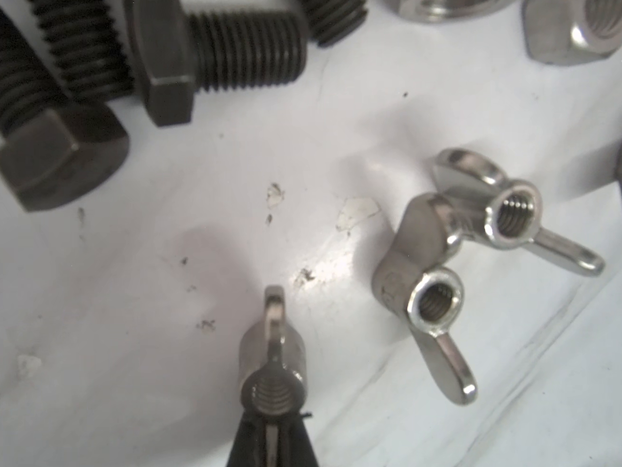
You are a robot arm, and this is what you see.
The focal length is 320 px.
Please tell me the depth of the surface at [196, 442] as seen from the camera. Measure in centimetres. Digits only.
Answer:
9.5
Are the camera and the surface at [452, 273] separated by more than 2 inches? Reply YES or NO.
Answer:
YES
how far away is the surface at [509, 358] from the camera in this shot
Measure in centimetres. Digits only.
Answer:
12.7
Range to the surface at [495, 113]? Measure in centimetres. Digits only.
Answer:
9.9
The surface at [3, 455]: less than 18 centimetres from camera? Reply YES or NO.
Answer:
YES
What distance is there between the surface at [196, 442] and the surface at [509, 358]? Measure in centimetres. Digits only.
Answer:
11.4
